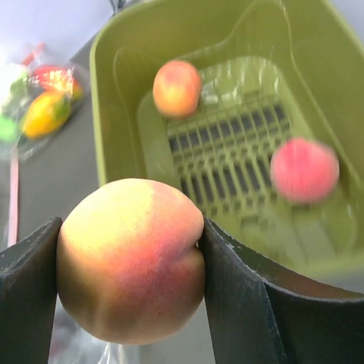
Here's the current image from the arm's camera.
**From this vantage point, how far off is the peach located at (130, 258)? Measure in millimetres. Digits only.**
107

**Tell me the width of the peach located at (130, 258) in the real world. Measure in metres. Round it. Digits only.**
0.06

